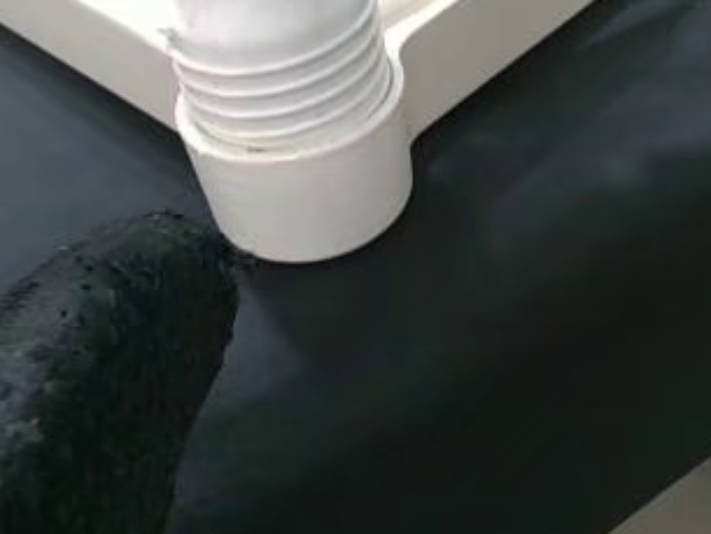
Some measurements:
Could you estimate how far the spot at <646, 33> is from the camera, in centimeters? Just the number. 28.0
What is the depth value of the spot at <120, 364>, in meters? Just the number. 0.078
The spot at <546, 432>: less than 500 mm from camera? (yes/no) Yes.
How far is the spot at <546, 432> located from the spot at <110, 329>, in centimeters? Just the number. 17.7
